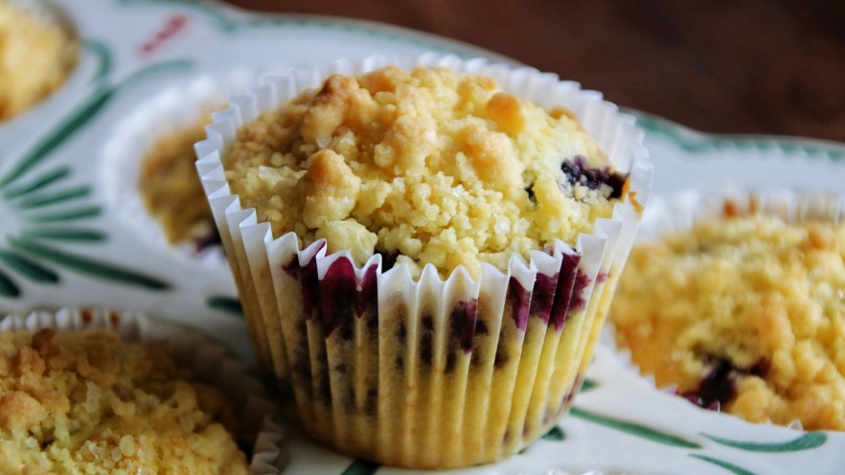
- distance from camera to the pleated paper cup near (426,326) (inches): 7.6
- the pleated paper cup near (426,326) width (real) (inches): 2.6
